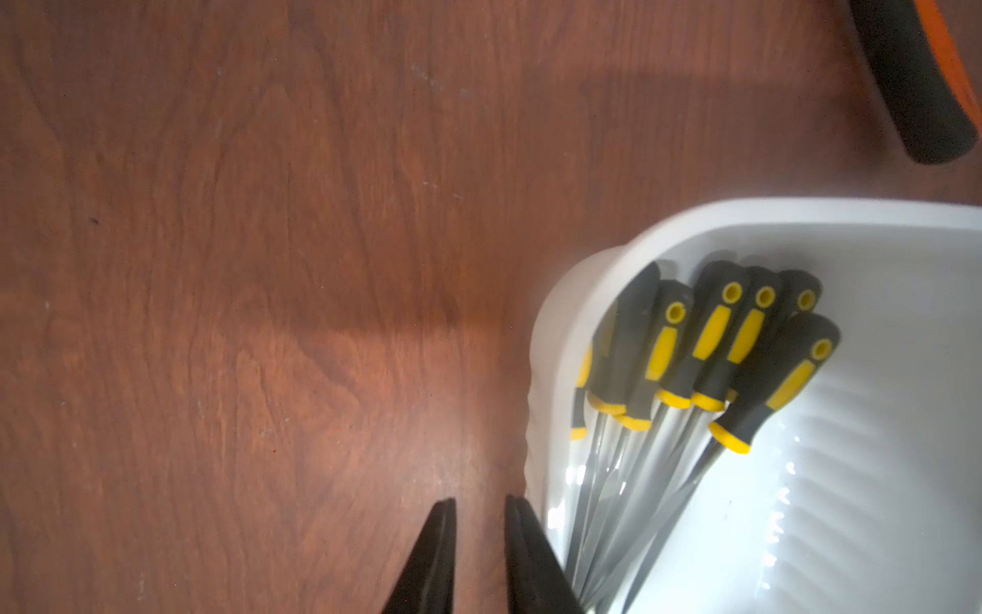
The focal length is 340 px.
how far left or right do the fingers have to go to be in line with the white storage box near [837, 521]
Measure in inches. Roughly 6.9 in to the right for the white storage box near [837, 521].
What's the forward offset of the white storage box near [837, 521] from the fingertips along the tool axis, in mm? 45 mm along the approach axis.
